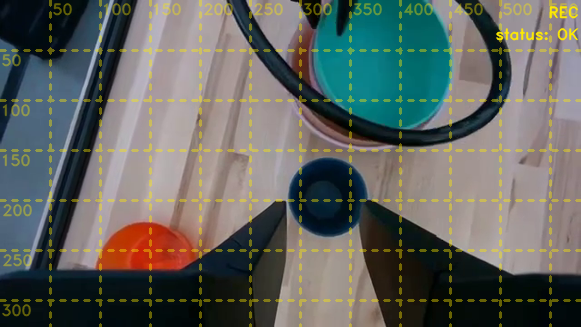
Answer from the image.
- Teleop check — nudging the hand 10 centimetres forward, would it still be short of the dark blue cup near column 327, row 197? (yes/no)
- yes
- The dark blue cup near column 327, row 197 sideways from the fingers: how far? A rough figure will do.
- 3 centimetres to the right
